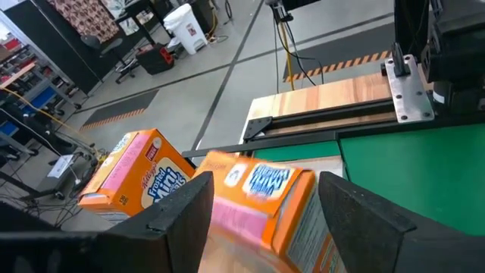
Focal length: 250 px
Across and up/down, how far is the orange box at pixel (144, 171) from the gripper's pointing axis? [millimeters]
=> It's 93 mm left and 38 mm down.
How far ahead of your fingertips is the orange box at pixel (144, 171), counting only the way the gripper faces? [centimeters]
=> Approximately 8.4 cm.
